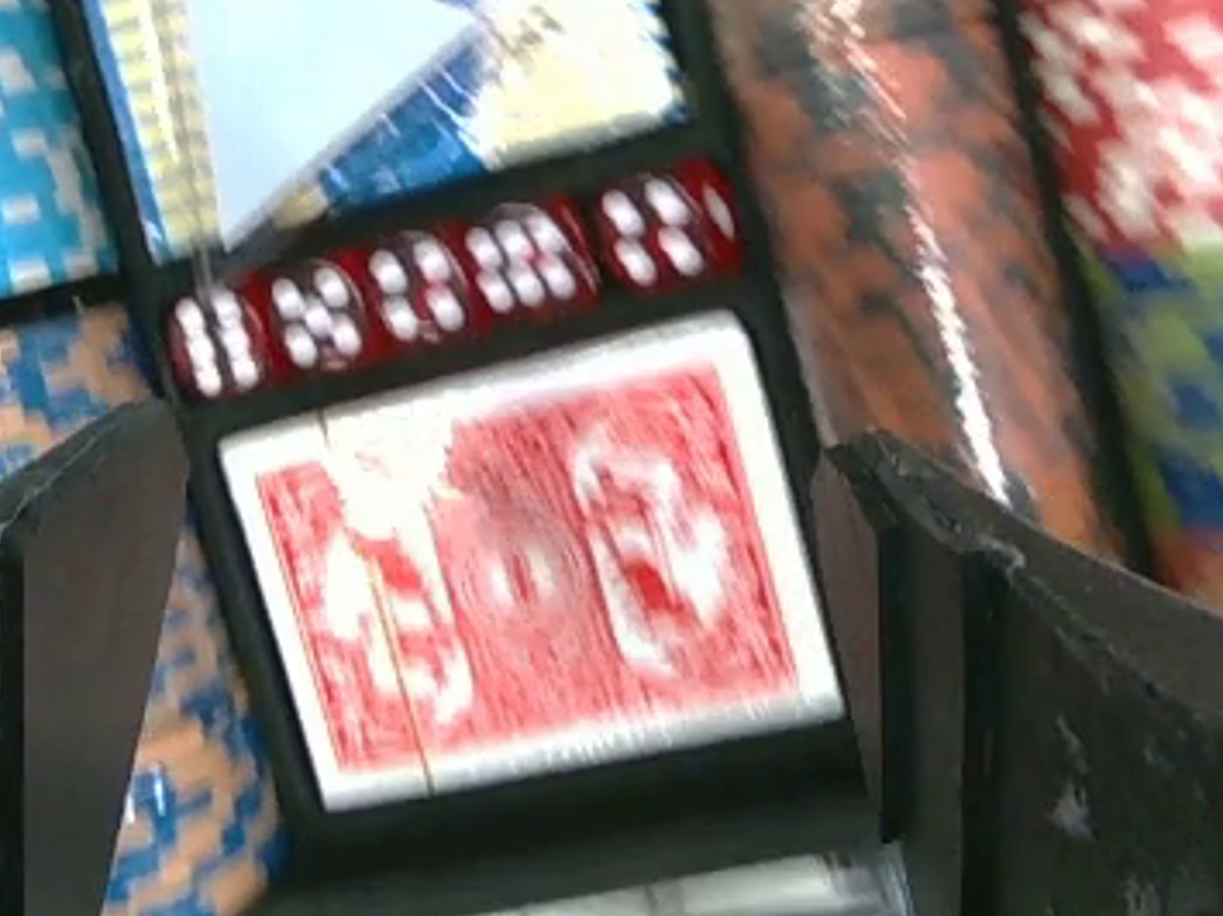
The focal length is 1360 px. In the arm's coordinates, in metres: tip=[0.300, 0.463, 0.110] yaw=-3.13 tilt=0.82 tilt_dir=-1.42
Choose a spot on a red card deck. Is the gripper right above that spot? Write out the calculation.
Red card deck: pixel (535, 563)
Going straight down, the gripper lands at: (586, 384)
Offset right in the picture ≈ -0.009 m
Offset up in the picture ≈ -0.030 m
Picture right, in the arm's axes = (cos(yaw), sin(yaw)) = (cos(-3.13), sin(-3.13)) = (-1.000, -0.012)
Picture up, in the arm's axes = (-sin(yaw), cos(yaw)) = (0.012, -1.000)
Move = offset right * picture right + offset up * picture up = -0.009 * (-1.000, -0.012) + (-0.030) * (0.012, -1.000) = (0.009, 0.030) m
Target = tip + move = (0.300, 0.463) + (0.009, 0.030) = (0.309, 0.493) m
Distance to move = sqrt(0.009^2 + 0.030^2) = 0.031 m
Lined up (within 0.02 m)? 0.031 >= 0.02, so no
